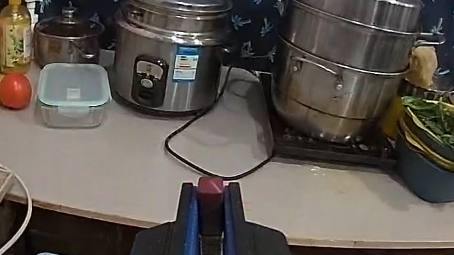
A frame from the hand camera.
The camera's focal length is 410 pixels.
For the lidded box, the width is 5.8 inches.
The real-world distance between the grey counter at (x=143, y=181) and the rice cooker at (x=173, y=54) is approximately 10.4 inches.
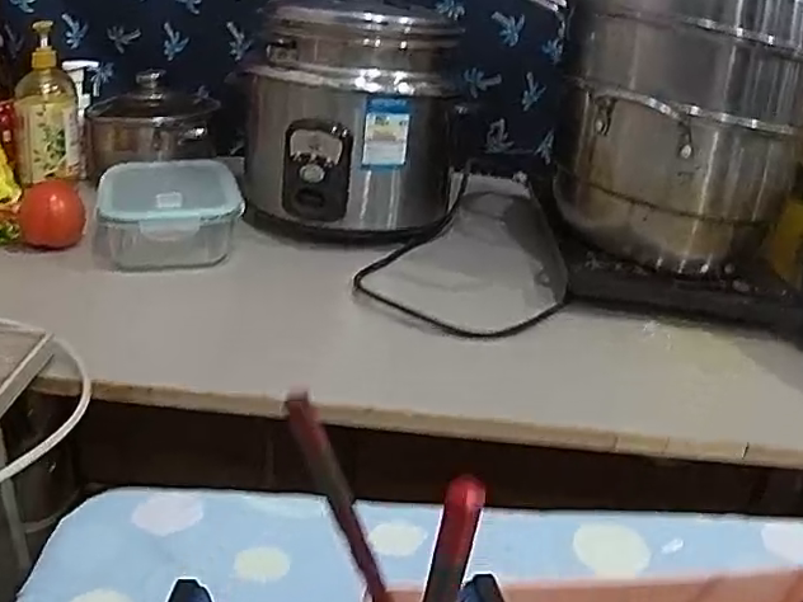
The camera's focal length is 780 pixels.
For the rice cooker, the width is 8.9 inches.
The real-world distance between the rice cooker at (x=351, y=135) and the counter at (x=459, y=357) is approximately 10.8 inches.
